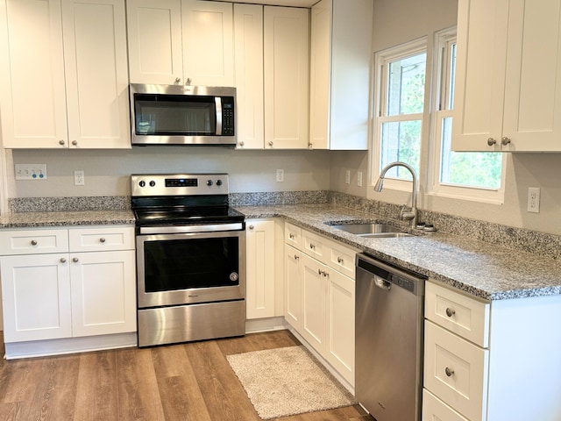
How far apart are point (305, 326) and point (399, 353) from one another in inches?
48.8

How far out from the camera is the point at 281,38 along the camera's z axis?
3.88 meters

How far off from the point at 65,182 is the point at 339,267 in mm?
2195

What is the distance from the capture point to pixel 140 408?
2.70 metres

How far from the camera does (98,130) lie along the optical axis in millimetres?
3549

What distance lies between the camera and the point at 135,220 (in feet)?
11.1

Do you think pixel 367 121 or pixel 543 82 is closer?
pixel 543 82

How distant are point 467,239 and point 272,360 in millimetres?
1451

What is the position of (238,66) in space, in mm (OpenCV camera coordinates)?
(-308, -1068, 3793)

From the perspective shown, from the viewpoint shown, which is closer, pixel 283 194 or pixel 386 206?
pixel 386 206

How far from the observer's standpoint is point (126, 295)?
3432mm

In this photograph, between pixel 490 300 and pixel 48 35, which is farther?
pixel 48 35

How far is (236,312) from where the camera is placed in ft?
12.0

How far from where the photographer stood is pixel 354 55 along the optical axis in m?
3.62

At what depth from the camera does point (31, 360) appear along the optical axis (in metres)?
3.32

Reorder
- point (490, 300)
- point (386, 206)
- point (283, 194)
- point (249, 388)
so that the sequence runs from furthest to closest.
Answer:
point (283, 194) → point (386, 206) → point (249, 388) → point (490, 300)

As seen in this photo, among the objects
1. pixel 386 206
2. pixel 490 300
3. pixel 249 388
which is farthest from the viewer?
pixel 386 206

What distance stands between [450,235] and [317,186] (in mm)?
1725

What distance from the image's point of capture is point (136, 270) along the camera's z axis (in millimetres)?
3420

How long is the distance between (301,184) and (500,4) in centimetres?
246

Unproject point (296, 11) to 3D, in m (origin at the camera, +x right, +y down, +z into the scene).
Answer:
(0.12, -1.50, 3.88)

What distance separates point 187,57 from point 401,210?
6.08 ft

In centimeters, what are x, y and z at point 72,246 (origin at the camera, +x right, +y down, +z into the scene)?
(-134, 23, 330)
